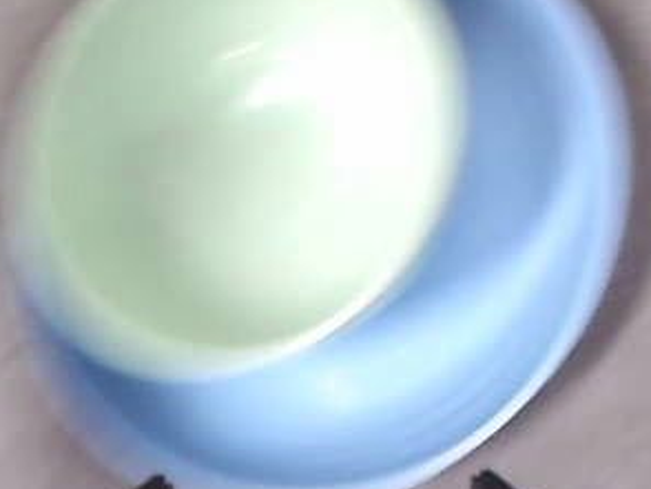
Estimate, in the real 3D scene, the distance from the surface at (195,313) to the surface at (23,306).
Approx. 91 mm.
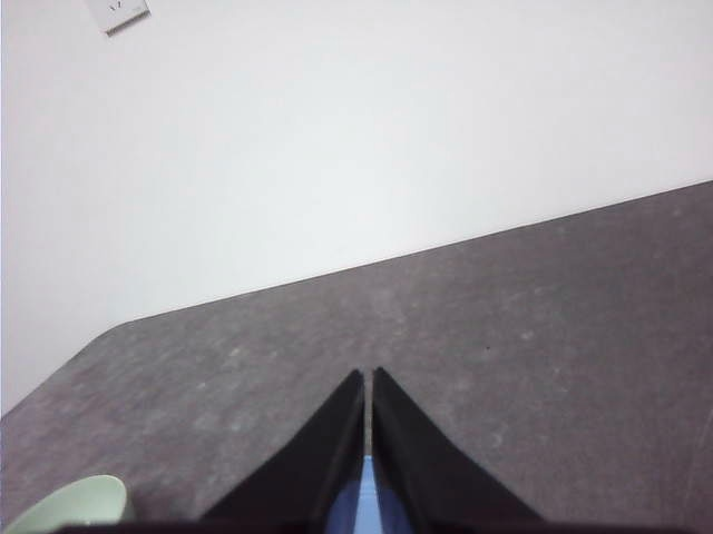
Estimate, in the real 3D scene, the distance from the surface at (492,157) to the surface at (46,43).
Approx. 712 mm.
